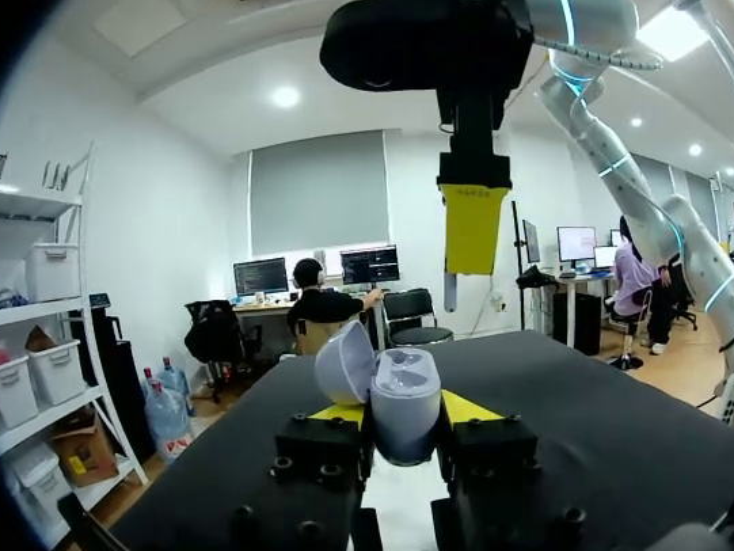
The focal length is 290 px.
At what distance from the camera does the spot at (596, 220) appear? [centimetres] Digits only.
265
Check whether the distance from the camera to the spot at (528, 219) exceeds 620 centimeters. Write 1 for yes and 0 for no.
0
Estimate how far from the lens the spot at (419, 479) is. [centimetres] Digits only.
22
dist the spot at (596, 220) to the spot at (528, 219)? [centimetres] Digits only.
106
